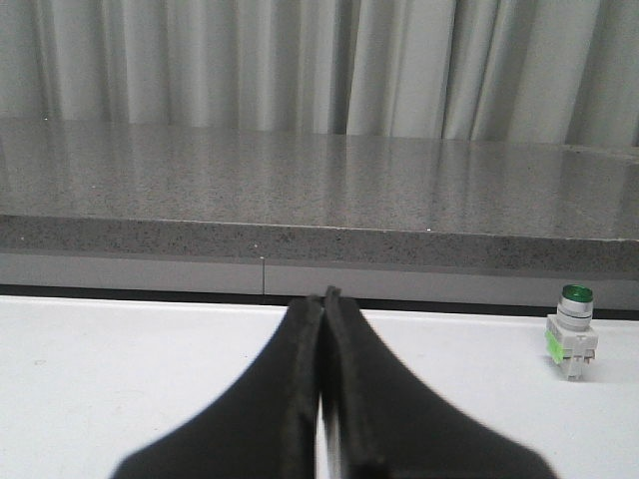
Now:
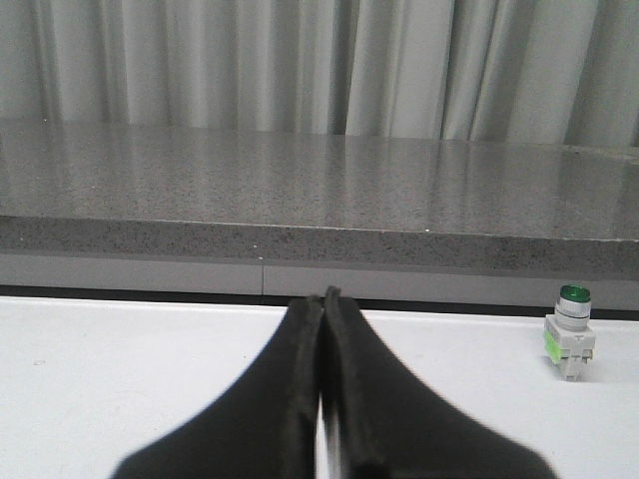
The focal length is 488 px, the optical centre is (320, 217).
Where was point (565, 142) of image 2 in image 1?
[566, 142]
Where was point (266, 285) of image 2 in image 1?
[266, 285]
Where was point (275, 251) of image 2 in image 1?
[276, 251]
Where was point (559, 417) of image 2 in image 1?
[561, 417]
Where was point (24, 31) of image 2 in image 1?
[25, 30]
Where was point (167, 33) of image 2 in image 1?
[168, 33]
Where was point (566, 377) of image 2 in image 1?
[568, 377]
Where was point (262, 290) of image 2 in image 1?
[263, 290]
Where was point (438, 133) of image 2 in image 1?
[439, 132]
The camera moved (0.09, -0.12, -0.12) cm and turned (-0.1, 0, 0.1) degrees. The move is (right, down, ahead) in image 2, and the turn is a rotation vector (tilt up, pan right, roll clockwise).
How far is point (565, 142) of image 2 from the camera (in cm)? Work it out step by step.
Same point in image 1: (566, 142)
Lens distortion: small
Without the rotation = (566, 142) rotated by (0.1, 0, -0.1) degrees = (566, 141)
Parallax in x = 566 - 565 = 1 px, too small to triangulate
Depth by eye: about 115.5 cm
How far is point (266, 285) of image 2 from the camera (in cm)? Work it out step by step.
Same point in image 1: (266, 285)
Lens distortion: small
Without the rotation = (266, 285) rotated by (0.1, 0, -0.1) degrees = (266, 284)
Parallax in y = 284 - 285 = -1 px, too small to triangulate
Depth by eye: about 55.0 cm
